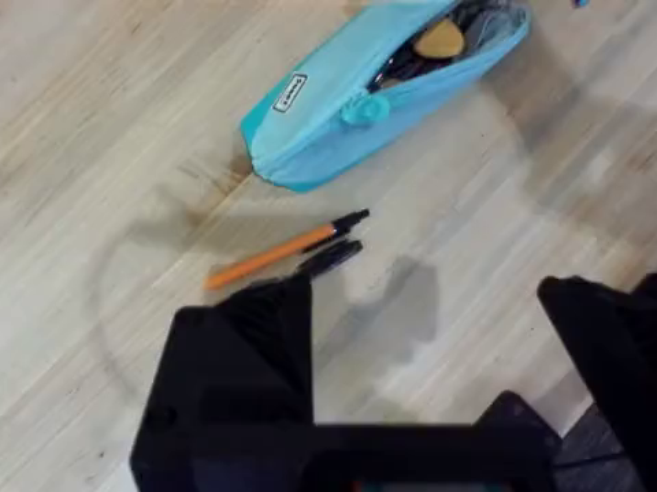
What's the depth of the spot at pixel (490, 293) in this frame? 440 mm.
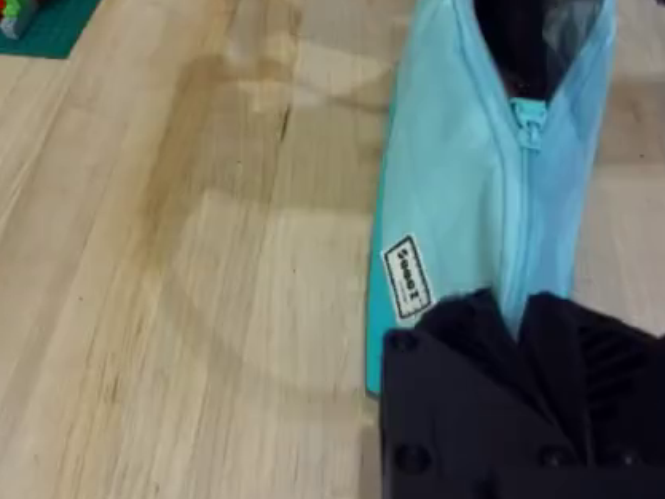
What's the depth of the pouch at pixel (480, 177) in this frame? 218 mm.
